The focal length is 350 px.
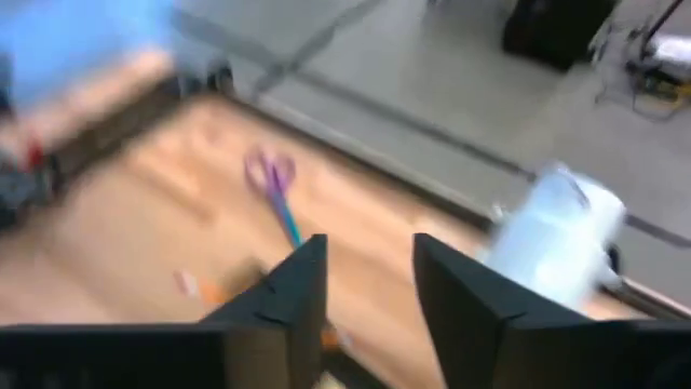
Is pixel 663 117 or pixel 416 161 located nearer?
pixel 416 161

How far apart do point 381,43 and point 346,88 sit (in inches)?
22.21

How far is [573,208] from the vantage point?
0.35 metres

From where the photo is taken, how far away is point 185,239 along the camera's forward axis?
0.47 metres

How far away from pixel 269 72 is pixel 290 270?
2220mm

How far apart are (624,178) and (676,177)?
0.32m

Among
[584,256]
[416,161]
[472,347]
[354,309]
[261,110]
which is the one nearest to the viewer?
[472,347]

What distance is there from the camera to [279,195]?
529 millimetres

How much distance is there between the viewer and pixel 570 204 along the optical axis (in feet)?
1.16

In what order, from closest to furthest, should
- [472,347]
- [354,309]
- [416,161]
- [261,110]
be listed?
1. [472,347]
2. [354,309]
3. [261,110]
4. [416,161]

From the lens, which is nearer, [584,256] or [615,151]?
[584,256]

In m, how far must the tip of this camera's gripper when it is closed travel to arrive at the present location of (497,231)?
0.34

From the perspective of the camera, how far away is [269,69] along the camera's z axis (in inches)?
84.15

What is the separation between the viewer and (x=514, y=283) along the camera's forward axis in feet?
0.24

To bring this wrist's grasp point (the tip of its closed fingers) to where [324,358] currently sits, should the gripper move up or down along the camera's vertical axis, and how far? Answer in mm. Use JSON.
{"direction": "down", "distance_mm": 167}

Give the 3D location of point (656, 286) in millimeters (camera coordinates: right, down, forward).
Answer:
(1379, 412, 1527)

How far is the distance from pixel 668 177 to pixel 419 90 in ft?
4.80

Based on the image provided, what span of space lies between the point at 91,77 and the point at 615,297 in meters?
0.91

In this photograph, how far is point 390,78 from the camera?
2210 millimetres

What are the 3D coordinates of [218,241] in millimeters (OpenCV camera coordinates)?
(-169, 66, 476)

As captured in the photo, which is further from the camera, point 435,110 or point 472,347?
point 435,110

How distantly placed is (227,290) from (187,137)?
0.28 m

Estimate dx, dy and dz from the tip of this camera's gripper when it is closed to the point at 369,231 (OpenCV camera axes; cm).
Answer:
(2.7, 3.7, 39.7)

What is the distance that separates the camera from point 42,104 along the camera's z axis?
22.66 inches

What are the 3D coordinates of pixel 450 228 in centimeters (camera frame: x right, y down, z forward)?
(15.9, 5.2, 52.0)

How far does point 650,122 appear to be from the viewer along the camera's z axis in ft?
7.19

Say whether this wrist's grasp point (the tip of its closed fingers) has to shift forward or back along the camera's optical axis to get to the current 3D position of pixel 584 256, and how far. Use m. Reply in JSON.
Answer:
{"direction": "forward", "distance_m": 0.231}
